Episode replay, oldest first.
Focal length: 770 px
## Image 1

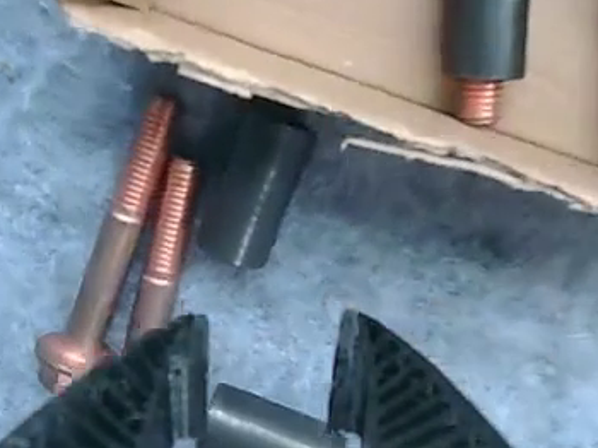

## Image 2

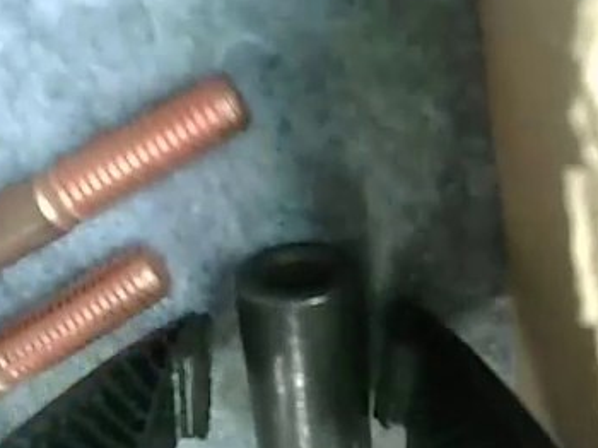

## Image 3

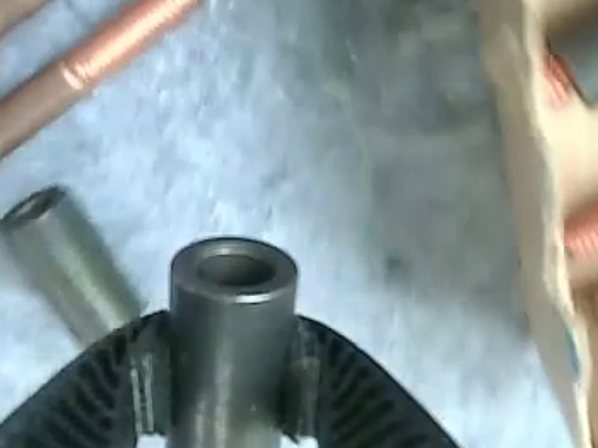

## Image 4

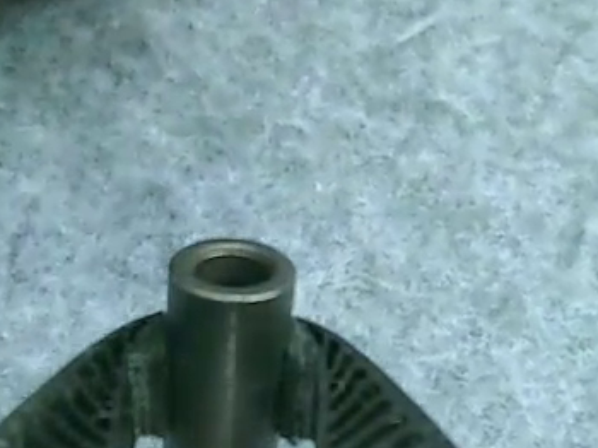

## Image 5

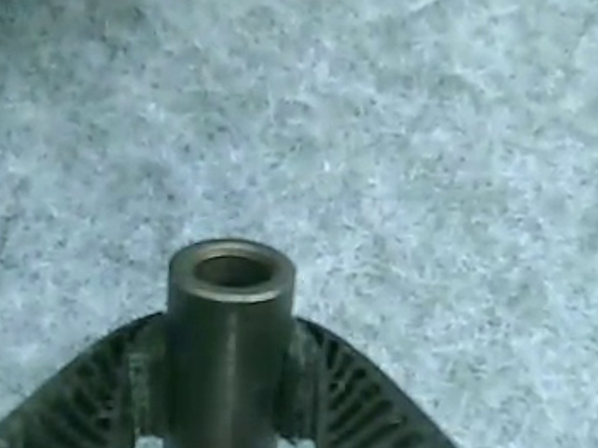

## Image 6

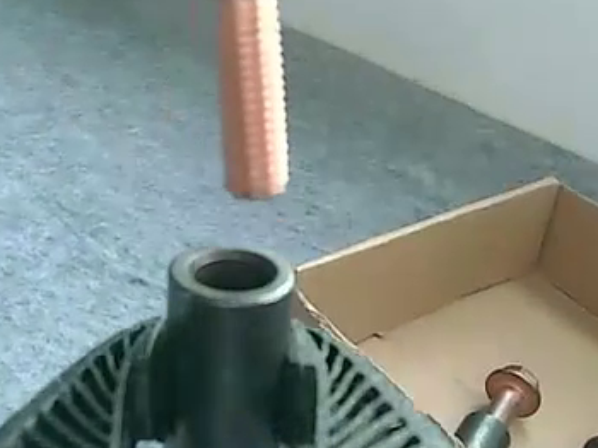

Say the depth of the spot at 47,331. ~0.309 metres.
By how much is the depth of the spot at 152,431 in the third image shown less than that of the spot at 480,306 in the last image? 0.238 metres.
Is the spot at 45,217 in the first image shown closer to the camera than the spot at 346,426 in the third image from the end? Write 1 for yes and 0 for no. 0
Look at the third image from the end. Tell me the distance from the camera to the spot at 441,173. ~0.164 metres.
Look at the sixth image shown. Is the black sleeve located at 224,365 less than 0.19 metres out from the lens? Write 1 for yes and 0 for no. 1
